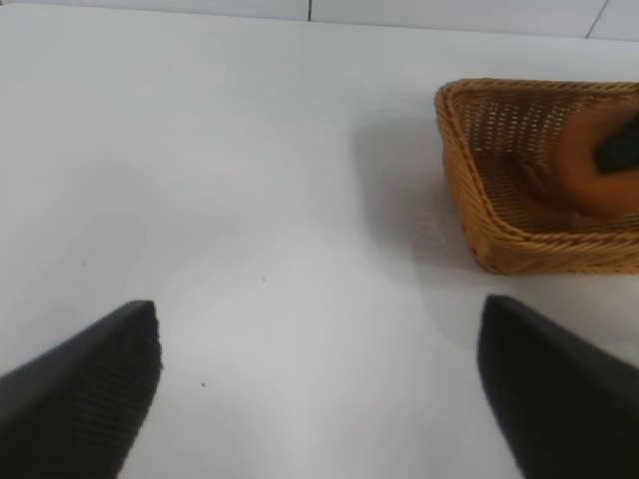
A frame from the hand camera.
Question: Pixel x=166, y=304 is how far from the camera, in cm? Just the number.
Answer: 40.5

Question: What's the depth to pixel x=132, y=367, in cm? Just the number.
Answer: 10.7

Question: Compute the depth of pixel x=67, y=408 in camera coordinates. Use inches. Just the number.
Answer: 3.3

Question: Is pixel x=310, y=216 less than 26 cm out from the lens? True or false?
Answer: false

